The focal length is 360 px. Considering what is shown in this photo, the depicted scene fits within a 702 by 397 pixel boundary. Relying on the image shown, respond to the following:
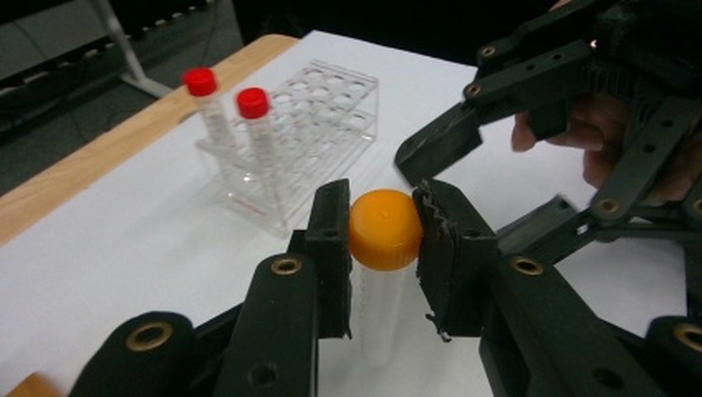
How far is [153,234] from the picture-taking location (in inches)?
12.37

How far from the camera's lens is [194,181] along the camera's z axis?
1.171ft

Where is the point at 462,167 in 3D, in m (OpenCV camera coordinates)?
(0.110, -0.031, 0.355)

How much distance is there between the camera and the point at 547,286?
6.4cm

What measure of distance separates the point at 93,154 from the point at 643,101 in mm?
502

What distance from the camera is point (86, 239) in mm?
312

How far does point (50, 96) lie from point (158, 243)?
1856mm

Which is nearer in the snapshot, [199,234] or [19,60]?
[199,234]

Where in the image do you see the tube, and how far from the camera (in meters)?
(381,273), 0.092 meters

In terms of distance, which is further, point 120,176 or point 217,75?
point 217,75

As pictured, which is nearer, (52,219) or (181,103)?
(52,219)

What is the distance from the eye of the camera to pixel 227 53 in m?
1.85

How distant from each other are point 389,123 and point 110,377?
0.39 m

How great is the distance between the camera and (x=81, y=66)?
1793 mm

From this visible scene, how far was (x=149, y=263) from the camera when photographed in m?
0.29

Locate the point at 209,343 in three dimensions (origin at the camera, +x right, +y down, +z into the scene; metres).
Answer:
(-0.026, 0.026, 0.066)

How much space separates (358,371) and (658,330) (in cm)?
20.1

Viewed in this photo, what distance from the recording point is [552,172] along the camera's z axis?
347 millimetres
